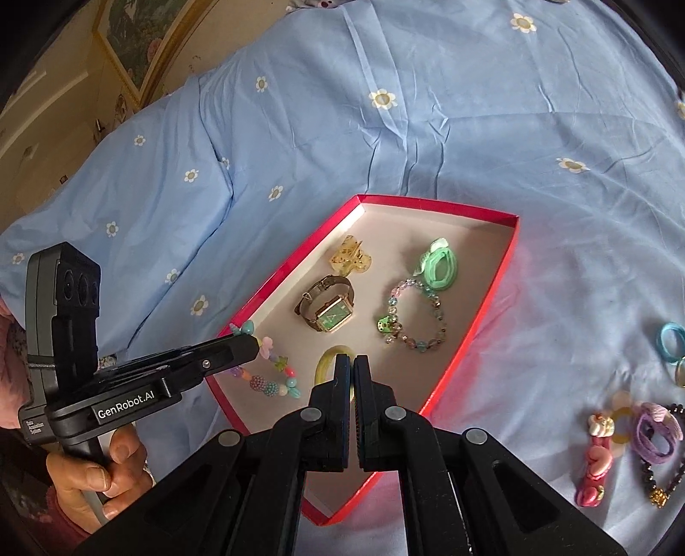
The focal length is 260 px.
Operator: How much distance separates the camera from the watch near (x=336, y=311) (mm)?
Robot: roughly 232 millimetres
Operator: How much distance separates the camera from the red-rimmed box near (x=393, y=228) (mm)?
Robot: roughly 297 millimetres
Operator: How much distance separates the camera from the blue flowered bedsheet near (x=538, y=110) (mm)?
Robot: roughly 247 millimetres
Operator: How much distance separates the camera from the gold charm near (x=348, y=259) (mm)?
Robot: roughly 262 millimetres
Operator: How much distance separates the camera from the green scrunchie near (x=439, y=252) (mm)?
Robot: roughly 229 millimetres
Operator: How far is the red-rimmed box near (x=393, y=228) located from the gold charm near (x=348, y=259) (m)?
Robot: roughly 0.076 metres
